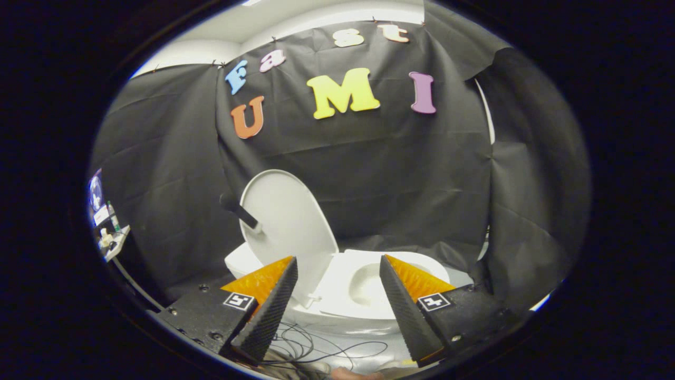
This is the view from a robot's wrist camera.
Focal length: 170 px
If you measured from the camera, would the seat at (x=343, y=285) or the dark handle at (x=240, y=210) be closer?
Answer: That's the dark handle.
Give me the direct distance from the toilet lid at (x=287, y=219) to the open bowl at (x=366, y=282). Give it in meters.
Answer: I get 0.372 meters.
Is the open bowl at (x=366, y=282) less than 0.3 meters away from where the picture was taken?
Answer: No
Give me the depth of the point at (x=472, y=179). Give it in meters.
Answer: 0.738 meters, roughly.
The point at (x=212, y=127) — depth? Give it in meters.
Answer: 0.892 meters or so.
Find the depth of the toilet lid at (x=287, y=219). Give it in meters.
Answer: Maybe 0.476 meters.
So is the point at (x=420, y=82) further from the camera than 0.46 meters, would you say?
Answer: Yes
Which is at a greater distance from the camera, the point at (x=431, y=243) or the point at (x=286, y=189)?
Answer: The point at (x=431, y=243) is more distant.
